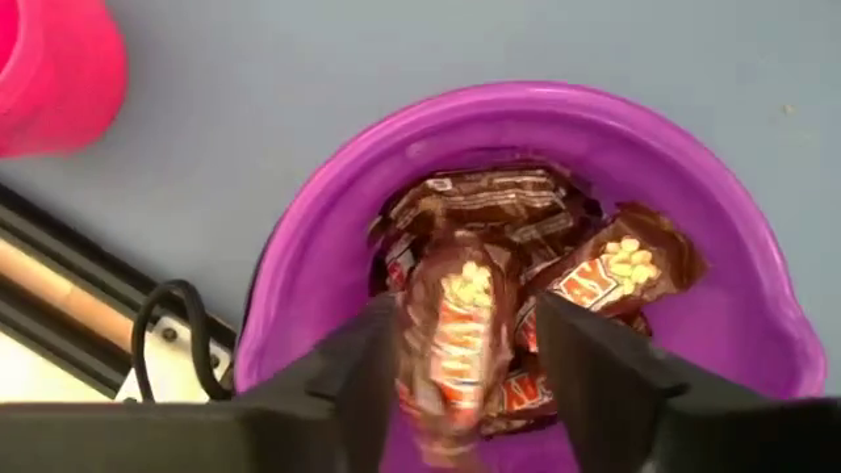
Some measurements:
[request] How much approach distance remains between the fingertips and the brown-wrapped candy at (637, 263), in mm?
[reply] Roughly 31 mm.
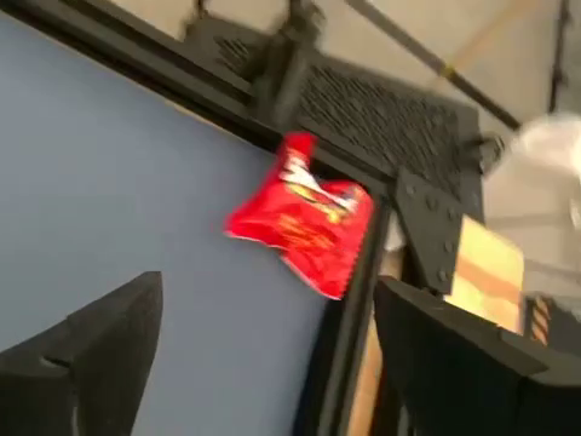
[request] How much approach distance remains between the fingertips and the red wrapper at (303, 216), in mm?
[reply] Roughly 82 mm.
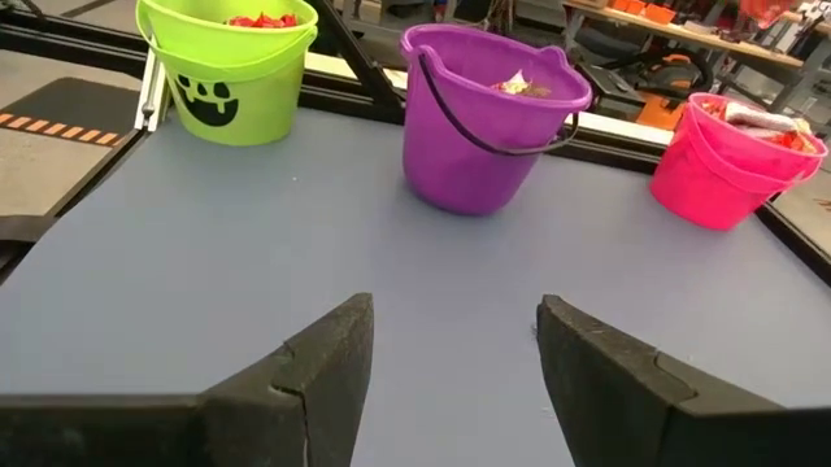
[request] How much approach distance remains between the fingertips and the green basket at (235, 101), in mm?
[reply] Roughly 290 mm.
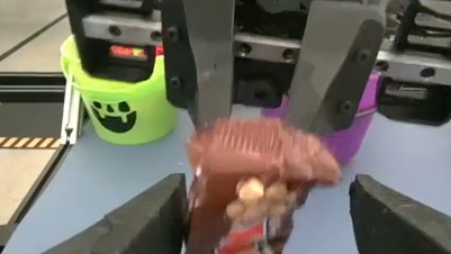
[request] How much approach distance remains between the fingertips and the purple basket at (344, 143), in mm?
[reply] Roughly 259 mm.
